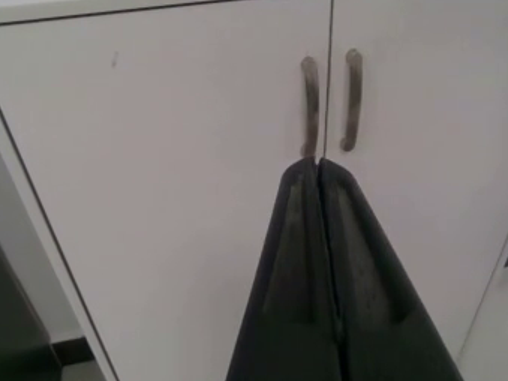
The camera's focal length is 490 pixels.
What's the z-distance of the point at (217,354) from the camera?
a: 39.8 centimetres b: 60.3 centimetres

b

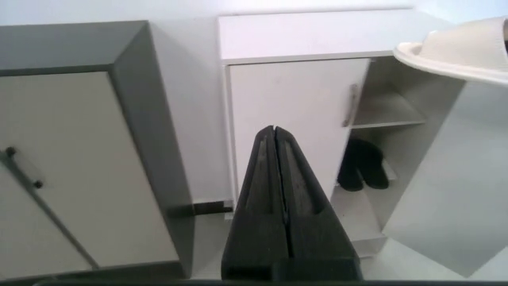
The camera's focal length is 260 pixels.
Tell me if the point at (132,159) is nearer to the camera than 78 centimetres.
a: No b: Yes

b

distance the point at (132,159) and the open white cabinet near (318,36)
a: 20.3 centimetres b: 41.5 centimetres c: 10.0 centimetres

b

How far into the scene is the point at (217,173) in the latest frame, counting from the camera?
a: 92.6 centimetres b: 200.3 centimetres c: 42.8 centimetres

a

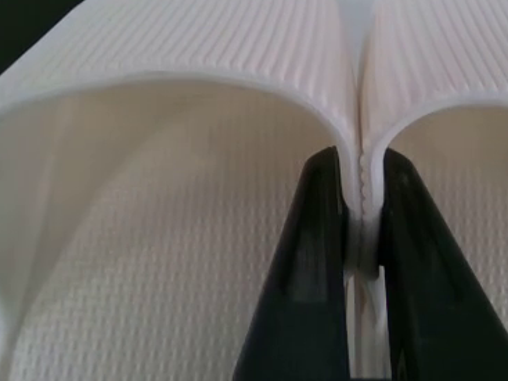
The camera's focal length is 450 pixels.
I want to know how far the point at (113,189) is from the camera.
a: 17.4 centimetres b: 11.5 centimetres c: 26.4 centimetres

a

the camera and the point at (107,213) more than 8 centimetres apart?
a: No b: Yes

b

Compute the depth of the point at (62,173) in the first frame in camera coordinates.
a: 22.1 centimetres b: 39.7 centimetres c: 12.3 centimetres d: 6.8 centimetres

b

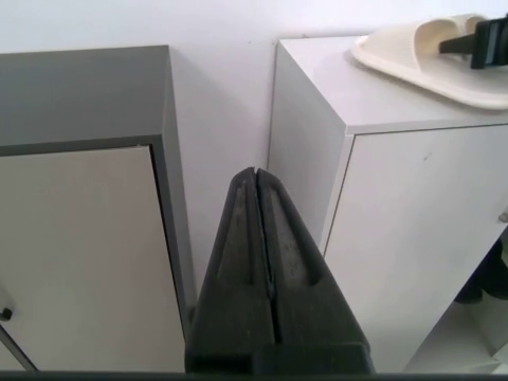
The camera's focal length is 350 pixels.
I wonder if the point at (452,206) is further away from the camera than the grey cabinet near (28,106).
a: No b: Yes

b

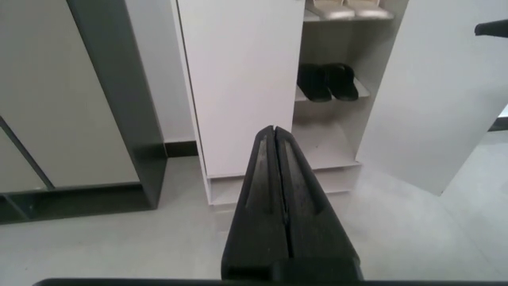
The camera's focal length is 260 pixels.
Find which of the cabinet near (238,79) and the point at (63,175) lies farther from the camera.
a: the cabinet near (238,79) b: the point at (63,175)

b

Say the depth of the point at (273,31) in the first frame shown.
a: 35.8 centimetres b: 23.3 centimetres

a

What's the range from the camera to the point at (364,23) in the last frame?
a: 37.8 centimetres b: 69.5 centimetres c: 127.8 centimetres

b

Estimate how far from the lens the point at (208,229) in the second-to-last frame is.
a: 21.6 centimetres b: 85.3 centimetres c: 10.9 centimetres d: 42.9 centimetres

b

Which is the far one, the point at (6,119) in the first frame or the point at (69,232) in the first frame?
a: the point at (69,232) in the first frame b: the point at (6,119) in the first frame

a

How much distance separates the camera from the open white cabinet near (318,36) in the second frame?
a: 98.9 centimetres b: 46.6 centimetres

b

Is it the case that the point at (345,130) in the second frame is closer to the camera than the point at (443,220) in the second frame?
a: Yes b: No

a

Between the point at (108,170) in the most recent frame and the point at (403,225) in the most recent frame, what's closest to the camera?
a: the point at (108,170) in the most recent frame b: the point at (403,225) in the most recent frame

a

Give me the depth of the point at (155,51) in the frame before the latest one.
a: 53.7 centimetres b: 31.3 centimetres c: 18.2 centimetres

a

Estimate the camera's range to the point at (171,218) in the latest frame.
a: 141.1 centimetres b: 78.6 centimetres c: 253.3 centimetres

b

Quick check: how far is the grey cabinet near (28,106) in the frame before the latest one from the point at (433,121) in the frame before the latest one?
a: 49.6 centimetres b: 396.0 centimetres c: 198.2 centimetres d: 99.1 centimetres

a

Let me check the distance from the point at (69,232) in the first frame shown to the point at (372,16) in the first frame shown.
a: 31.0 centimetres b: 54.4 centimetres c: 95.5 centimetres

a

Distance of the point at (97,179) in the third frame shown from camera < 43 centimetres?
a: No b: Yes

b

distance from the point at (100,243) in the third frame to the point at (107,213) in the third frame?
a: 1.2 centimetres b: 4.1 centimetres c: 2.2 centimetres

a

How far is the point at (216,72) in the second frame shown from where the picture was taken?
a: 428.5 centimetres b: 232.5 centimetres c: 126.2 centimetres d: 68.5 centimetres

d

